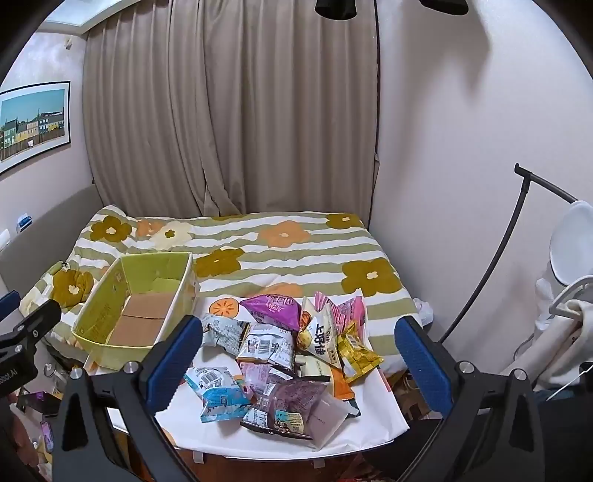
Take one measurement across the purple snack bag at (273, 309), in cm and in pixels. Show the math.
Physical size ~ 12.8 cm
Opposite edges: (240, 301), (299, 316)
Size in the image = sqrt((299 - 240)**2 + (316 - 301)**2) = 61 px
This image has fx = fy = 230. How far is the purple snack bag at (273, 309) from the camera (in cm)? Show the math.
Depth = focal length * physical size / size in the image = 230 * 12.8 / 61 = 48.3 cm
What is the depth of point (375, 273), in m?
0.94
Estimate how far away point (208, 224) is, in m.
1.33
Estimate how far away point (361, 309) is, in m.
0.48
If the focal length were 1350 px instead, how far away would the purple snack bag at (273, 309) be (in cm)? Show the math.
Depth = focal length * physical size / size in the image = 1350 * 12.8 / 61 = 283.3 cm
